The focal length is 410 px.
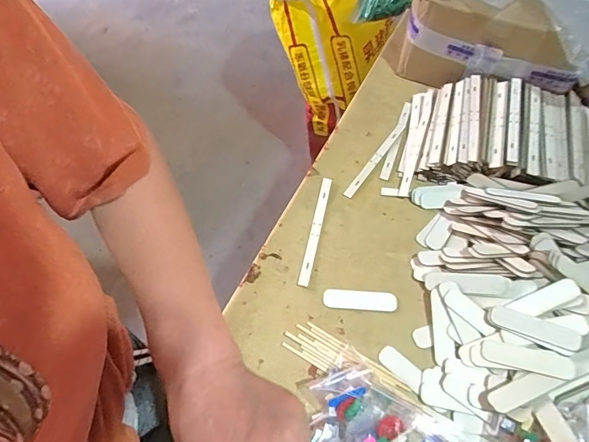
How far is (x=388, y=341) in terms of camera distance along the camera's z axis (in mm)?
555

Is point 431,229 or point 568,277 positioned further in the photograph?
point 431,229

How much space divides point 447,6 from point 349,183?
1.041ft

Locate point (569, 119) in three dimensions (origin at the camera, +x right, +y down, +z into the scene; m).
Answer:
(0.450, -0.166, 0.670)

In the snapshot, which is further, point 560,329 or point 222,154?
point 222,154

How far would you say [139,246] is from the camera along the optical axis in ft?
1.078

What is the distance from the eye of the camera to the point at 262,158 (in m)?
1.632

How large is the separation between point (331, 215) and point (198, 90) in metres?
1.519

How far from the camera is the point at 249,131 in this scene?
1.723m

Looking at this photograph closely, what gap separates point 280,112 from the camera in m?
1.730

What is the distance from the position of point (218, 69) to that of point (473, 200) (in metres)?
1.618

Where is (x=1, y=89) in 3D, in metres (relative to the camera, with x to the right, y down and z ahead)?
(-0.159, -0.071, 0.222)

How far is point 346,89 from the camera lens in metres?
1.170

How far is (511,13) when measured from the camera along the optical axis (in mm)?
640

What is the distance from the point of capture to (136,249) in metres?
0.328

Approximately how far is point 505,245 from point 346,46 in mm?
732

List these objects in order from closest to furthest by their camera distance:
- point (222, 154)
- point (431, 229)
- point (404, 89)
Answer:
point (431, 229), point (404, 89), point (222, 154)

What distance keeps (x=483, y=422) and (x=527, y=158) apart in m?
0.382

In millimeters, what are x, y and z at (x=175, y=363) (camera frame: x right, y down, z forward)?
(-81, 97, 280)

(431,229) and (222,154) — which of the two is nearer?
(431,229)

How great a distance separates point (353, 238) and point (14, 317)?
0.497 metres

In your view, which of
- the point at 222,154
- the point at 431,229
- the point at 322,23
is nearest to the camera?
the point at 431,229

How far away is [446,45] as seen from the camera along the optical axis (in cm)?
70.8
